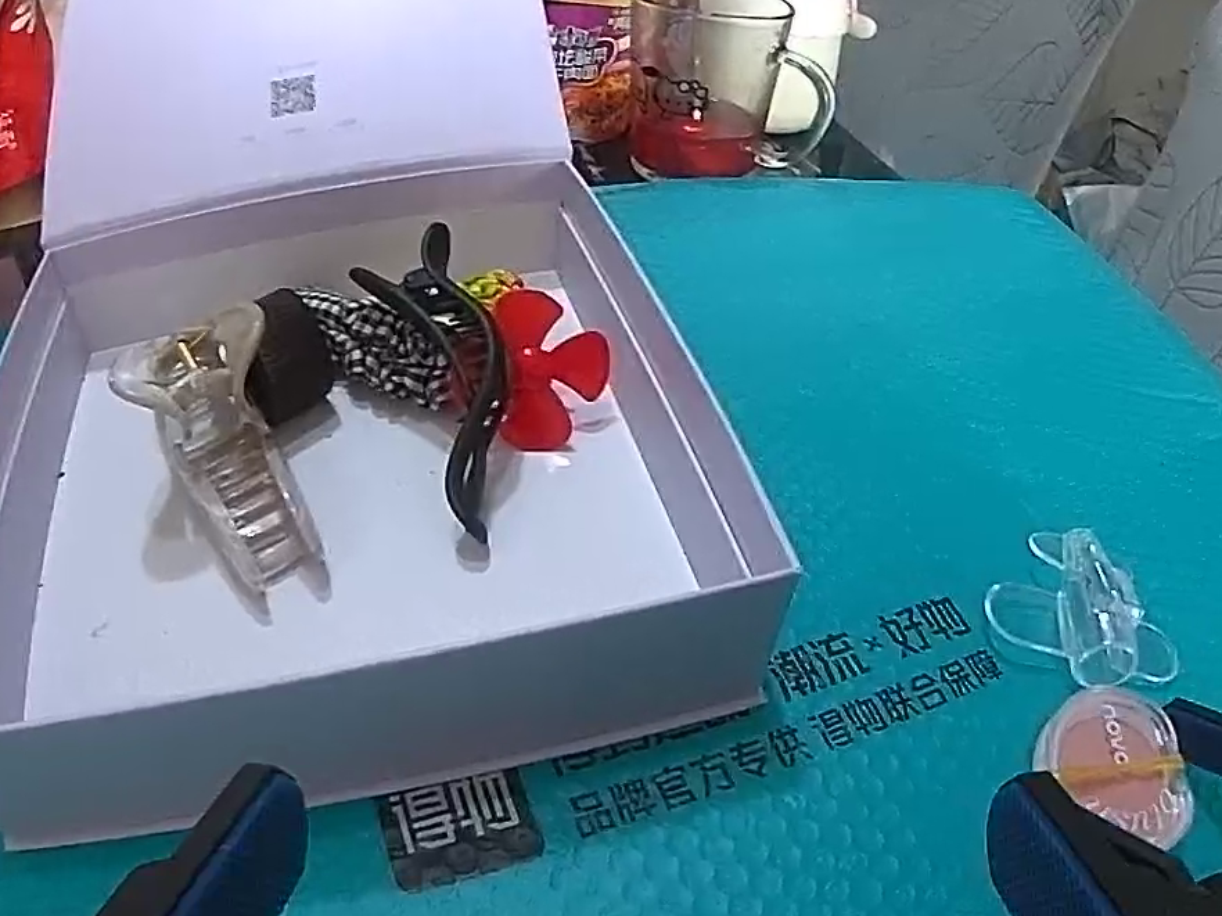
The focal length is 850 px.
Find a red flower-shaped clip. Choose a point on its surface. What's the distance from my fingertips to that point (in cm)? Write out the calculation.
Where the fingertips would meet: pixel (636, 749), depth ≈ 13.1 cm
Red flower-shaped clip: pixel (539, 424), depth ≈ 28.3 cm
Forward = object depth − fingertip depth = 28.3 − 13.1 = 15.2 cm
Right of the fingertips ≈ -3.3 cm
Down from the fingertips ≈ -6.9 cm
Distance = √(forward² + right² + down²) = √(15.2² + (-3.3)² + (-6.9)²) = 17.0 cm
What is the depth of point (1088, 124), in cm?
168.1
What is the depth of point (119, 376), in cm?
21.2
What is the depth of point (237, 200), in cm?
28.6
